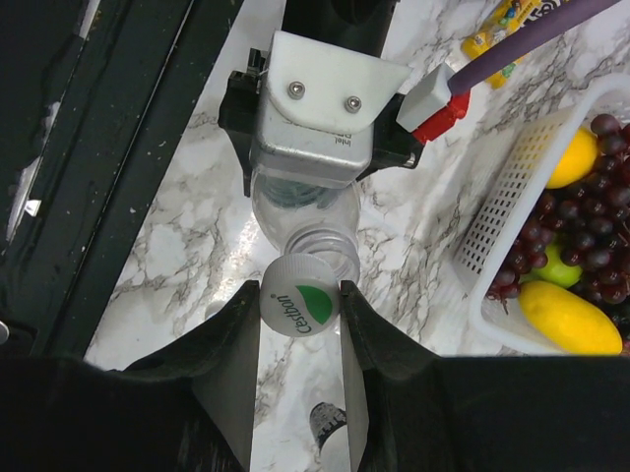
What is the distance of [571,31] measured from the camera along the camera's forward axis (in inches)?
16.43

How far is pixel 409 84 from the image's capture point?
0.393 metres

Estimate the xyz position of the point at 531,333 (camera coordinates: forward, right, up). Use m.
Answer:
(0.414, 0.230, -0.104)

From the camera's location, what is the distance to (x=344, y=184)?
0.148 m

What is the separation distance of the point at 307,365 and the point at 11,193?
1.136ft

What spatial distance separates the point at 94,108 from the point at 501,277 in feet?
1.388

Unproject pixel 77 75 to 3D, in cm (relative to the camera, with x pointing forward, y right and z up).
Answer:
(32.7, -20.6, 13.9)

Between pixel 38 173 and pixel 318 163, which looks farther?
pixel 38 173

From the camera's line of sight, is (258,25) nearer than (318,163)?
No

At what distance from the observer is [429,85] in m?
0.123

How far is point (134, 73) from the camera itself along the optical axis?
1.112 feet

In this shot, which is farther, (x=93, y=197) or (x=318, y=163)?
(x=93, y=197)

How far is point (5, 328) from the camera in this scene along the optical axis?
0.368 meters

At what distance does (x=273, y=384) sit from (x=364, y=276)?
170mm

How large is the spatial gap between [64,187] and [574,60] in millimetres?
547

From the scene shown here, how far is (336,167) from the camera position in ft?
0.442

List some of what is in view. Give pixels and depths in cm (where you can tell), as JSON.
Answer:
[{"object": "white-green cap", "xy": [297, 310], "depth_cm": 14.5}, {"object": "clear bottle", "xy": [303, 208]}]

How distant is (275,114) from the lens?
0.422ft
